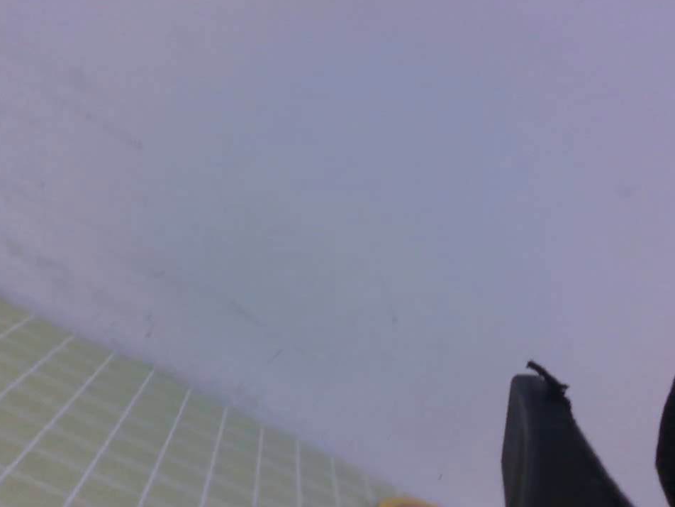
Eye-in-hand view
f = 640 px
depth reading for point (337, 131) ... 21.5 in.
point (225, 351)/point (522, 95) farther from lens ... Point (225, 351).
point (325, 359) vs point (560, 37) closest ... Point (560, 37).
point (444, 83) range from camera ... 20.9 in.
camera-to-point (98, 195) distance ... 22.3 in.
